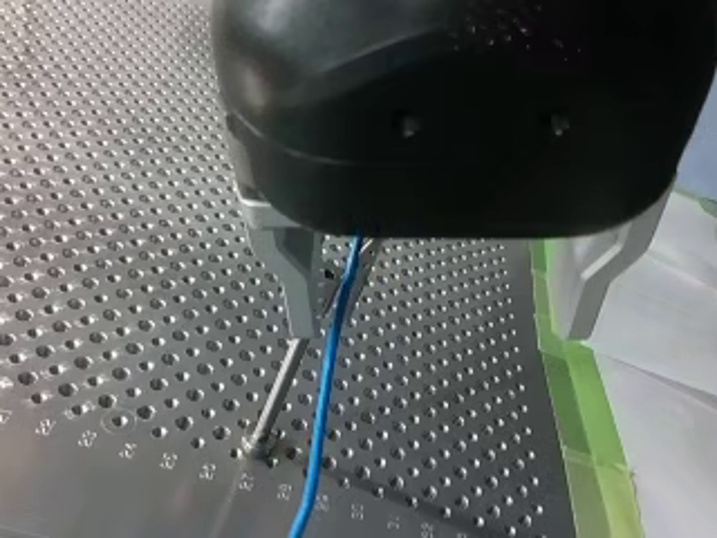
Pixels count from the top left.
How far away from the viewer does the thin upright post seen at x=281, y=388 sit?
About 33.7 centimeters
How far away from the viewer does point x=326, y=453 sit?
About 37.6 centimeters
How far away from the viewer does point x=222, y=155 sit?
About 57.7 centimeters
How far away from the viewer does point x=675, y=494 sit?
About 44.7 centimeters
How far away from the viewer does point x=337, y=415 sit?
About 40.0 centimeters
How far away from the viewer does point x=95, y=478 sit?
About 32.1 centimeters
